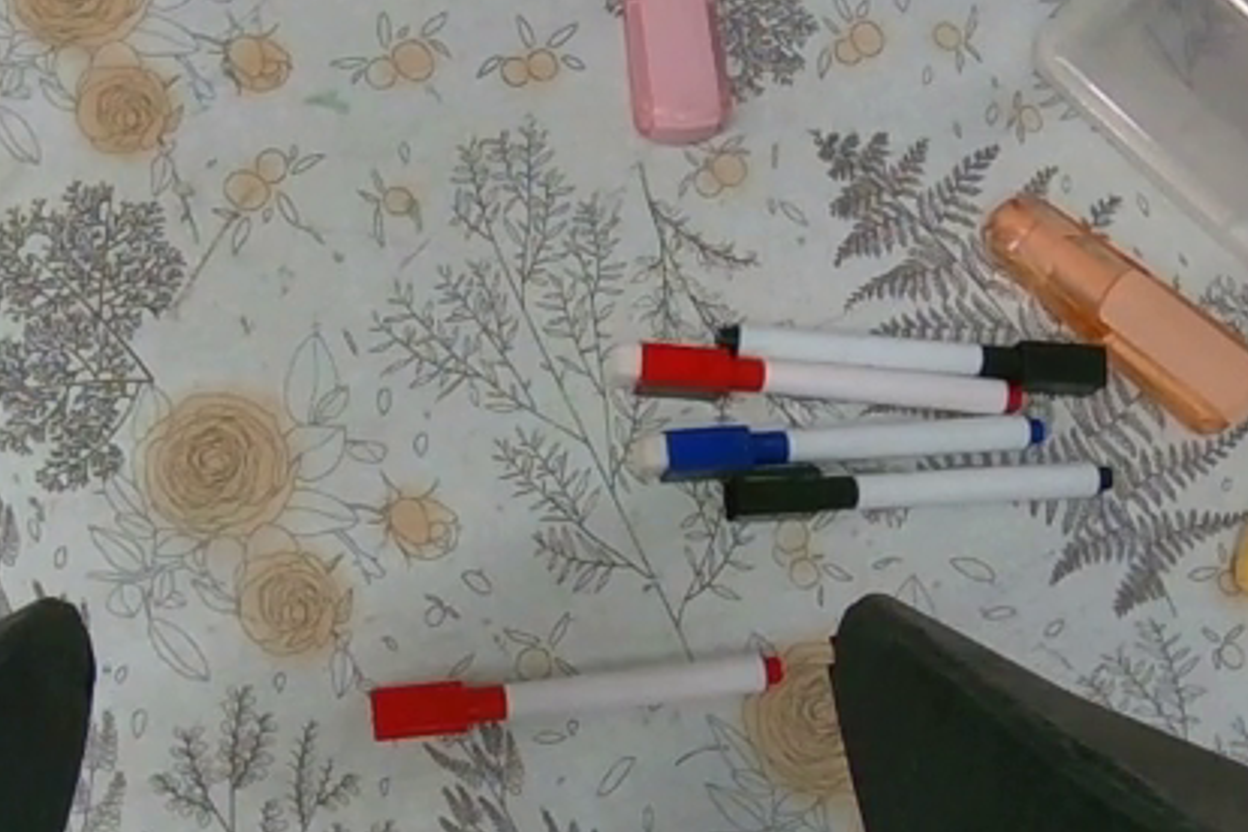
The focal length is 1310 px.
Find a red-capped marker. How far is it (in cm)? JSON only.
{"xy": [423, 709], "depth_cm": 32.3}
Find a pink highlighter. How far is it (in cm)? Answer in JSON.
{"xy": [673, 31], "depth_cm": 36.2}
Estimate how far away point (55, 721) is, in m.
0.138
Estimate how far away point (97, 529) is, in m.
0.340
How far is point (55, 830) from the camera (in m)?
0.137
